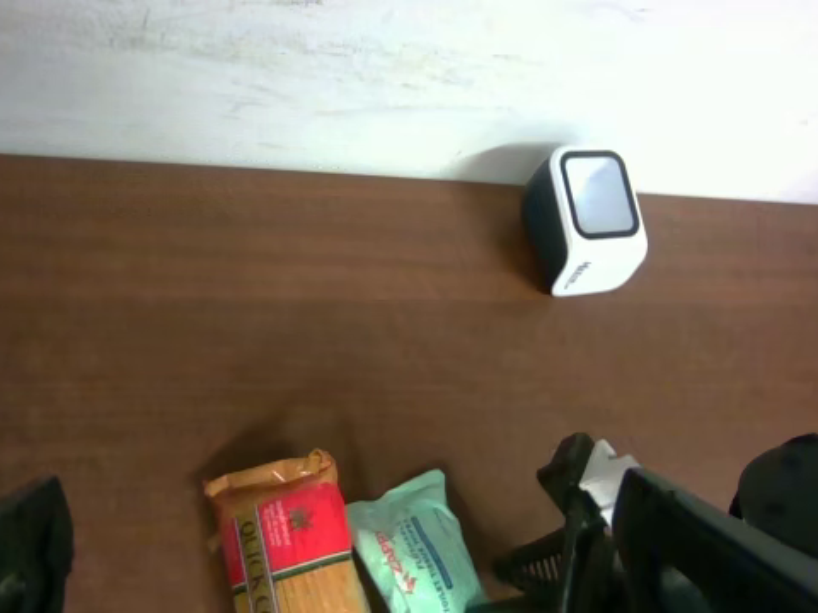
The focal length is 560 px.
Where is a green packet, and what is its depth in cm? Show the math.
Pixel: (406, 528)
Edge pixels: (366, 568), (460, 536)
Apparent span = sqrt((460 - 366)^2 + (568 - 536)^2) = 99 px
Physical span: about 6.8 cm
Depth = focal length * physical span / apparent span = 560 * 6.8 / 99 = 38.5 cm
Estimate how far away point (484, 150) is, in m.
0.561
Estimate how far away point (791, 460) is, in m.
0.234
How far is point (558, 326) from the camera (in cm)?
52.1
